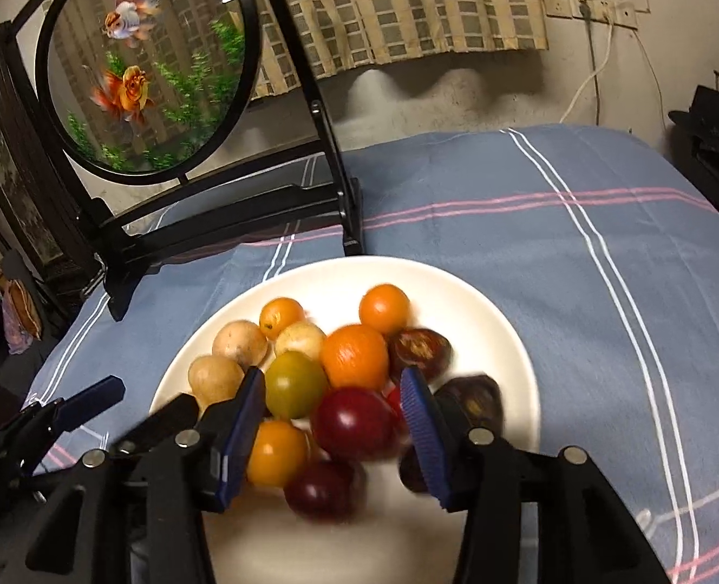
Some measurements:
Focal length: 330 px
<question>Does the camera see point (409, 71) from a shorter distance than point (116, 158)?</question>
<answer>No.</answer>
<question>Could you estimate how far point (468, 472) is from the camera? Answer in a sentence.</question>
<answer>I'd estimate 71 mm.</answer>
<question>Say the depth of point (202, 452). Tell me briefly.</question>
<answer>70 mm.</answer>
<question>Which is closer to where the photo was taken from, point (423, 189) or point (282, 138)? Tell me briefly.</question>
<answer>Going with point (423, 189).</answer>
